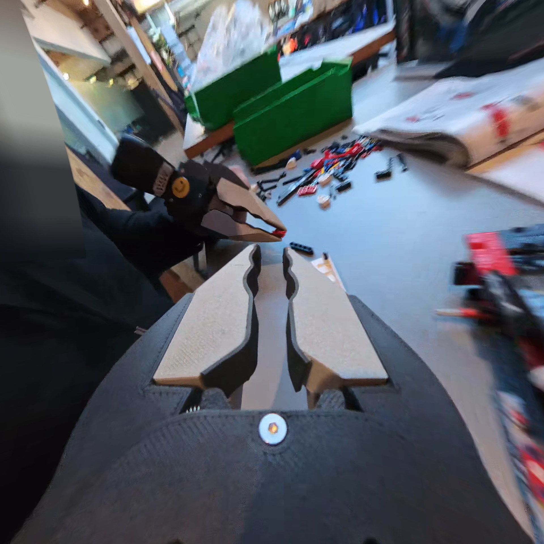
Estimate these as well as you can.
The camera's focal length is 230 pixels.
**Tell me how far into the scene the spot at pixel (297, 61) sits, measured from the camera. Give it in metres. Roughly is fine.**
1.08

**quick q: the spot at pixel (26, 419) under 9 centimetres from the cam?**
nope

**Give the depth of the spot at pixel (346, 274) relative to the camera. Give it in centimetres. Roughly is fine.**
25

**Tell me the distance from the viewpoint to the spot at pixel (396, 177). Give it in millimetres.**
329

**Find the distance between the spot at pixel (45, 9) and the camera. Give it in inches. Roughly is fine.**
159

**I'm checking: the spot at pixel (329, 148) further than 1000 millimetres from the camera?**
nope

